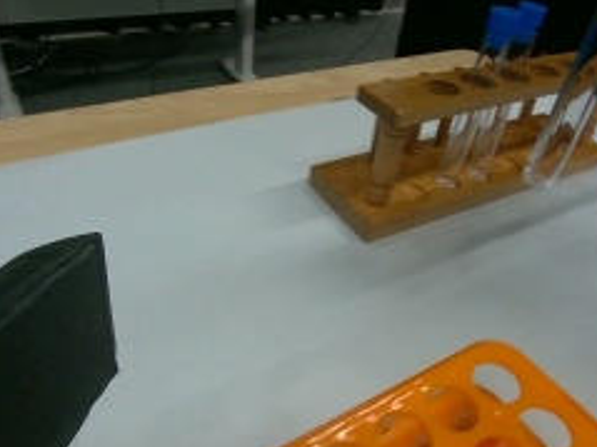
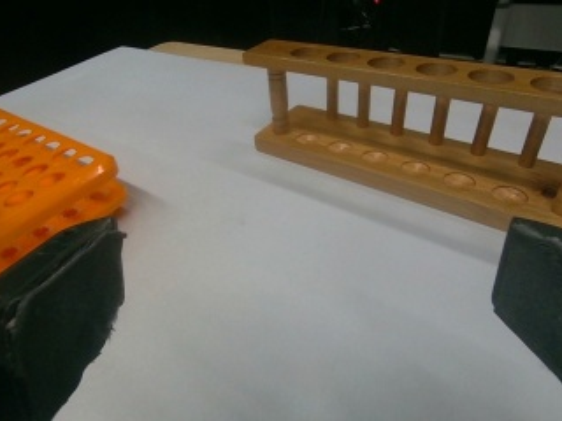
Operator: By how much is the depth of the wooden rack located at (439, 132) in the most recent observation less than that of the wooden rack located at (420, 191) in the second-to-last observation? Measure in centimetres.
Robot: 6.6cm
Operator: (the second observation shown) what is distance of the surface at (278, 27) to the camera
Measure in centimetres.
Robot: Roughly 154.0cm
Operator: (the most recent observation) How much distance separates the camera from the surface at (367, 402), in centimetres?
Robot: Roughly 16.7cm
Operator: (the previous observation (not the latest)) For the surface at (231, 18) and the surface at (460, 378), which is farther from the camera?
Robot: The surface at (231, 18)
